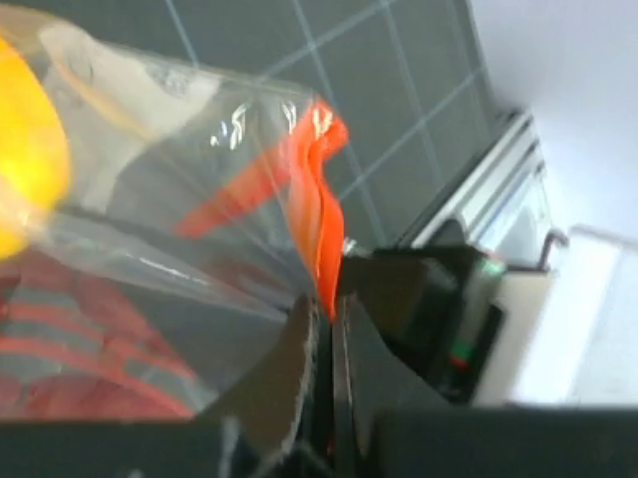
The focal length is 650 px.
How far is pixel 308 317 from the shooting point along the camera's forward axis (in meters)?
0.125

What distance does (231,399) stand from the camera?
0.286 feet

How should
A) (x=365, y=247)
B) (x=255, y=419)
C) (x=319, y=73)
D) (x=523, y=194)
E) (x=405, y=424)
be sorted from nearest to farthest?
(x=405, y=424) → (x=255, y=419) → (x=319, y=73) → (x=365, y=247) → (x=523, y=194)

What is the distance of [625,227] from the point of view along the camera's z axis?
2.468 feet

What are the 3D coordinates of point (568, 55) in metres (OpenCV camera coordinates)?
(0.260, -0.192, 0.658)

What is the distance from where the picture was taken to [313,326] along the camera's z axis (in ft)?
0.392

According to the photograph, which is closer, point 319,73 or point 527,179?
point 319,73

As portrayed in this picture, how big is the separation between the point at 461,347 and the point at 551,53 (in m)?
0.592

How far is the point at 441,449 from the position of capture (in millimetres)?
33

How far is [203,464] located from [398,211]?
1.704 ft

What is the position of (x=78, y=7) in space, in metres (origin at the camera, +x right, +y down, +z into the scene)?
(-0.121, -0.117, 0.327)

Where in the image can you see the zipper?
(319,201)

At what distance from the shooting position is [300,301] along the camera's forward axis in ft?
0.453

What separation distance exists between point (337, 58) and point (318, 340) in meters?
0.401

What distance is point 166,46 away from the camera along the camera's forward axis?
14.50 inches

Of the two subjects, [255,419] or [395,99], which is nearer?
[255,419]

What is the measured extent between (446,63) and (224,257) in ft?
1.554

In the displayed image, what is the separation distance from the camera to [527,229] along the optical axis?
0.742m
